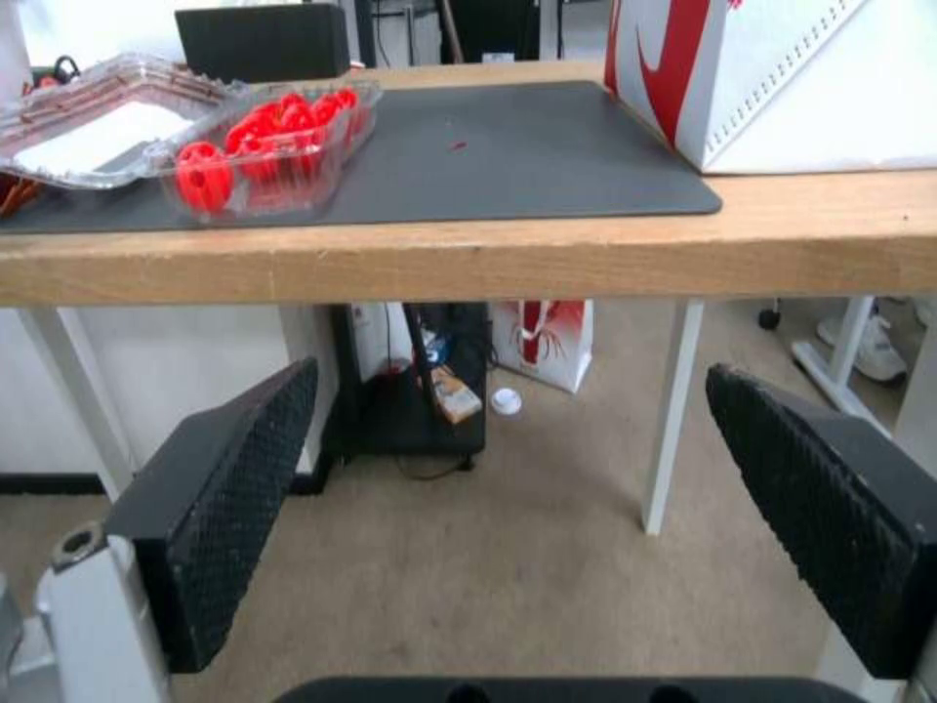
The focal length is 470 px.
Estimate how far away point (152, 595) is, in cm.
7.5
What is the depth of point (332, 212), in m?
0.263
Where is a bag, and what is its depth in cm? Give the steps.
Position in the image: (542, 338)
Edge pixels: (494, 346), (590, 346)
Span in pixels = 590 − 494 = 96 px
Real span ≈ 31.0 cm
Distance from the camera = focal length × real span ÷ span in pixels = 470 × 31.0 ÷ 96 = 151.8 cm
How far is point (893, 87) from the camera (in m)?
0.259
